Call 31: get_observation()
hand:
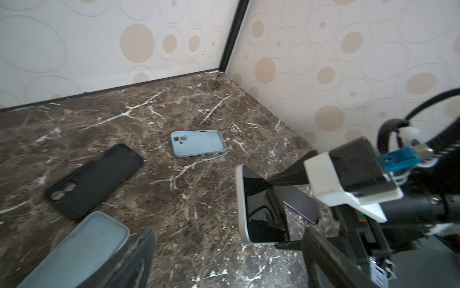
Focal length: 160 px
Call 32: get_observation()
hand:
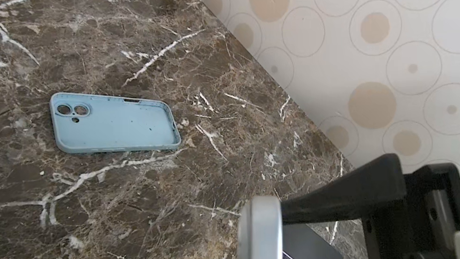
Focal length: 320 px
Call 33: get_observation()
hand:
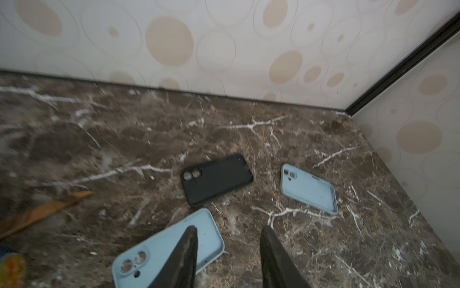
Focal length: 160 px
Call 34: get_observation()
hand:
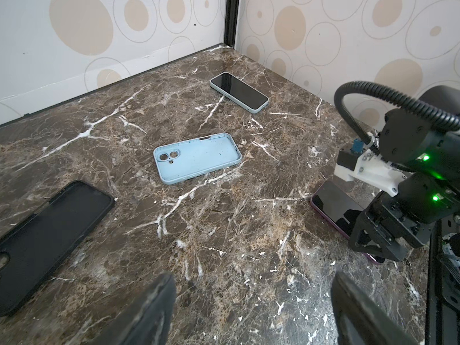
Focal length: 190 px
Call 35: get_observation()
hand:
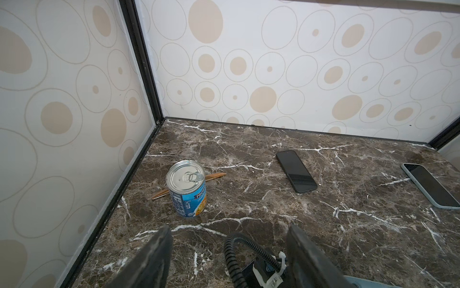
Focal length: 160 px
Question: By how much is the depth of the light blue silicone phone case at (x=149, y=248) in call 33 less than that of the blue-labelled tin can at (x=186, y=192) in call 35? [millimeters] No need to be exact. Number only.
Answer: 90

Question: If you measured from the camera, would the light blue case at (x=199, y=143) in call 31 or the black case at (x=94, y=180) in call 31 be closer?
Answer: black case

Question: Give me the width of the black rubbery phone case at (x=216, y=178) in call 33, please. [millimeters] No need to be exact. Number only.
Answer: 72

